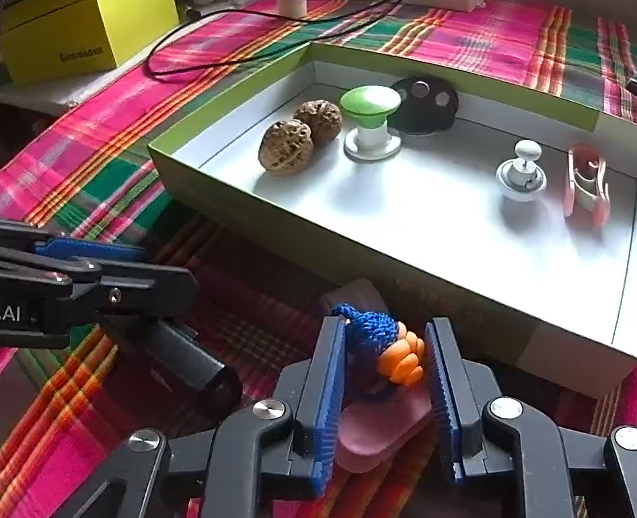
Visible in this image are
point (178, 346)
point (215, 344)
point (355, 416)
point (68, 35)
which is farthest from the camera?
point (68, 35)

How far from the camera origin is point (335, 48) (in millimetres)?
258

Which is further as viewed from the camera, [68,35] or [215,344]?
[68,35]

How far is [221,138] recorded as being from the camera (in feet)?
0.80

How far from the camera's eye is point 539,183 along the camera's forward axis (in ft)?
0.58

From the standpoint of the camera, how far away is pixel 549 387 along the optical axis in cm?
13.1

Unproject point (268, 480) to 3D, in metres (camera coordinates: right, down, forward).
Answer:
(-0.011, 0.042, 0.071)

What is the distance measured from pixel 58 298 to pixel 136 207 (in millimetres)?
156

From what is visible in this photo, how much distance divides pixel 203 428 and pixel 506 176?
175mm

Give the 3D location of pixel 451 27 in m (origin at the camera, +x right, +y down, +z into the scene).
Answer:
(0.126, -0.230, 0.349)

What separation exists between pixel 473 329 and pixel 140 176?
222 millimetres

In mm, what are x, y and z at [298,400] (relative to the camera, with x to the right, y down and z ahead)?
(-5, 31, 87)

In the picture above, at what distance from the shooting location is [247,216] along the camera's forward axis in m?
0.18

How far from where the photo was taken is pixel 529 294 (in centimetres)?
15.6

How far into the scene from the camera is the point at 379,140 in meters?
0.22

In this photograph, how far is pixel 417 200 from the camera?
0.20m

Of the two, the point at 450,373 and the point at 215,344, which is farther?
the point at 215,344

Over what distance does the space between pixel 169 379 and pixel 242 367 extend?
1.26 inches

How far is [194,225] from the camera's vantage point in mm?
215

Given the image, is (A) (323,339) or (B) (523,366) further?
(B) (523,366)

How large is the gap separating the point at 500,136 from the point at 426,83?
0.06 meters

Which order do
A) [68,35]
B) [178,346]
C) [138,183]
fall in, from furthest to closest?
[68,35] → [138,183] → [178,346]

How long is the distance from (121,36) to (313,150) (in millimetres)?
349
